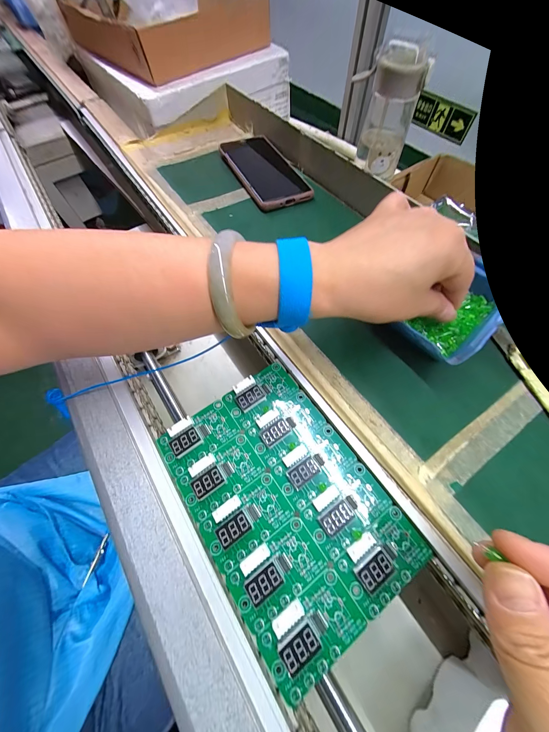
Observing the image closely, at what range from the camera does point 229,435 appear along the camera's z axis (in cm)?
21.2

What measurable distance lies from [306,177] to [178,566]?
0.469 m

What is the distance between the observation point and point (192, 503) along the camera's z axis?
0.191 metres

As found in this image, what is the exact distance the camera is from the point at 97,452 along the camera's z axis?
0.198m

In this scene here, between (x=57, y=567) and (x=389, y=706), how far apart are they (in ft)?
1.088

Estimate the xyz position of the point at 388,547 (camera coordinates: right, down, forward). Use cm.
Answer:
(7.8, 12.5, 17.7)

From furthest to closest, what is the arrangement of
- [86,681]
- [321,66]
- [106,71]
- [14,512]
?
[321,66] → [106,71] → [14,512] → [86,681]

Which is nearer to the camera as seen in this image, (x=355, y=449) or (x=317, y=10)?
(x=355, y=449)

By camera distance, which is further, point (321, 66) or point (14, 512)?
point (321, 66)

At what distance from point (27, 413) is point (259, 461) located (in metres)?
0.444

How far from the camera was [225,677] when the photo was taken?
14.3 cm

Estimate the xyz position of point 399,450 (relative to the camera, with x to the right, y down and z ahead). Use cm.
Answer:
(9.3, 6.3, 19.2)

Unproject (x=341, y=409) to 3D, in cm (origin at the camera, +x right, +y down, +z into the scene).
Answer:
(5.4, 3.6, 21.0)

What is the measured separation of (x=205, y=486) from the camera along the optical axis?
189 mm

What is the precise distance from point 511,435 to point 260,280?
22.3cm

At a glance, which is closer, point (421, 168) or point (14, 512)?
point (14, 512)

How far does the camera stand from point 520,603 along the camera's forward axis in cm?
9.6

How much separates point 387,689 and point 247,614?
0.624 feet

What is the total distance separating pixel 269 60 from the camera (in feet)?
1.464

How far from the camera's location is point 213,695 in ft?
0.459

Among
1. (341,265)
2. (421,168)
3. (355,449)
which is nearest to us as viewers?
(341,265)

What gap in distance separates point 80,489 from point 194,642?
0.274 m

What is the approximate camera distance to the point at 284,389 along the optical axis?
23.0cm
